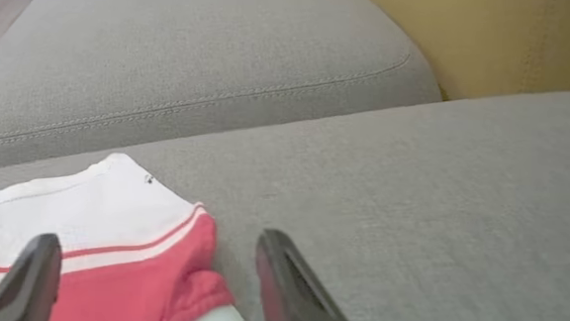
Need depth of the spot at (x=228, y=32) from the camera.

Approximately 55.3 cm.

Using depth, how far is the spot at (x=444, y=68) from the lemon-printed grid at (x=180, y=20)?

This photo doesn't show any lemon-printed grid.

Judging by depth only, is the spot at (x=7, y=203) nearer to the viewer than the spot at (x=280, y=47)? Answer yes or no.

yes

